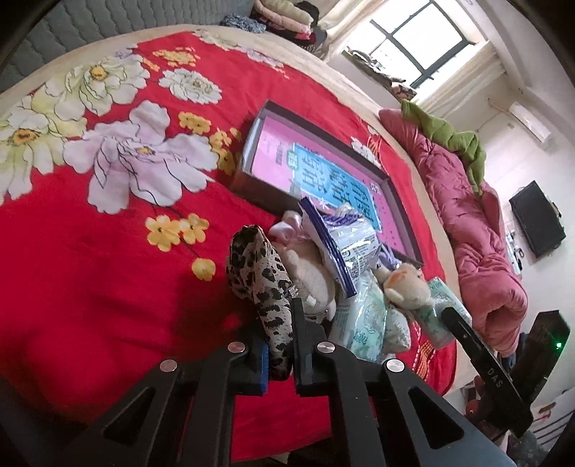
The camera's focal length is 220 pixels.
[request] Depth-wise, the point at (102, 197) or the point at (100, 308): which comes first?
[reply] point at (100, 308)
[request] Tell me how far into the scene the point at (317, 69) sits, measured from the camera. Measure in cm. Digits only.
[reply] 88.2
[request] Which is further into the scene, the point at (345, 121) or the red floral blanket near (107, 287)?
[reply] point at (345, 121)
